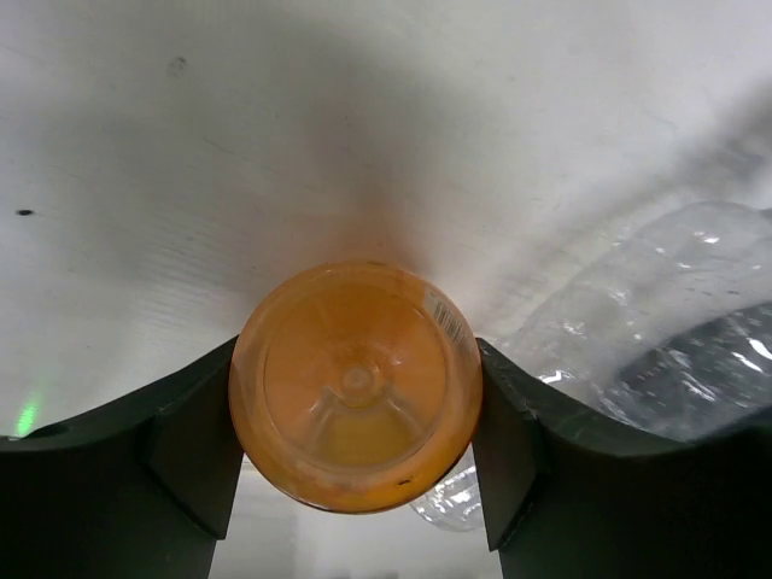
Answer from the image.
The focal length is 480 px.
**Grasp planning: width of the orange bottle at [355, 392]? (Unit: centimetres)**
Around 6.1 centimetres

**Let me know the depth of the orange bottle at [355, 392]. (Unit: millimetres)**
Around 117 millimetres

